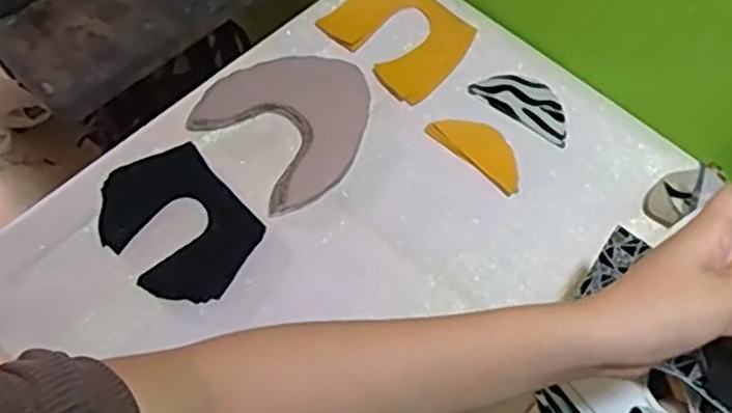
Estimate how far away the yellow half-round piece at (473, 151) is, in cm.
74.5
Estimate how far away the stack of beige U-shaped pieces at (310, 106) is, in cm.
76.7
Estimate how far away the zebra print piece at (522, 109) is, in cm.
77.7
